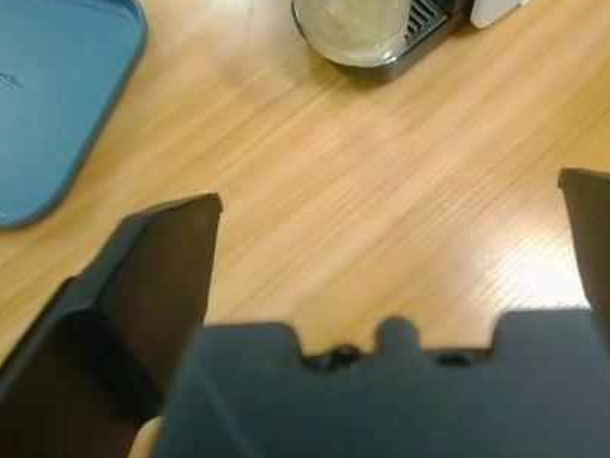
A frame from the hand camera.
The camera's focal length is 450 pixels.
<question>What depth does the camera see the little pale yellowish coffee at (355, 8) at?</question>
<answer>228 mm</answer>
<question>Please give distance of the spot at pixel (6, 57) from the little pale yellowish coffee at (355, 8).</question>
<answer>233 mm</answer>
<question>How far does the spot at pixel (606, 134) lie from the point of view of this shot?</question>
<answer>257 mm</answer>
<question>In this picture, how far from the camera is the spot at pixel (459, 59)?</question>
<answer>284 mm</answer>
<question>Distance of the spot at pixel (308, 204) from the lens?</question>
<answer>270 mm</answer>
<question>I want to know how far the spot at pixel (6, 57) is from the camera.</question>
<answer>320 mm</answer>
